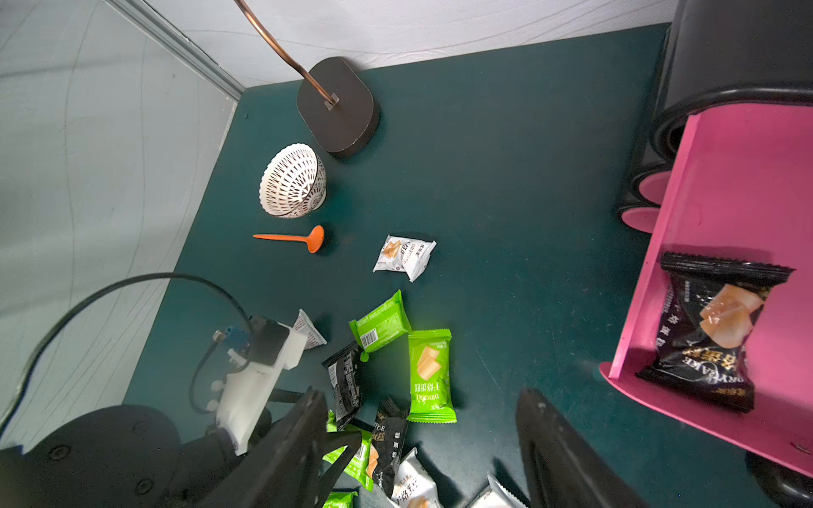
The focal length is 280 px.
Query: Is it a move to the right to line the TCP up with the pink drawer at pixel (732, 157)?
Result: Yes.
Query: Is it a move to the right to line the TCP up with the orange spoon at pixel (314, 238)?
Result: No.
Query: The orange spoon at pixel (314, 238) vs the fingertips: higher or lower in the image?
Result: Higher.
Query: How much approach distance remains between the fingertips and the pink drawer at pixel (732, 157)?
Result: 12 centimetres.
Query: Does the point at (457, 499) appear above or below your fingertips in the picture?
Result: Below.
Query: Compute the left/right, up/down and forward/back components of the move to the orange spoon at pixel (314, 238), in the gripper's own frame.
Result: 16 centimetres to the left, 10 centimetres down, 34 centimetres forward.
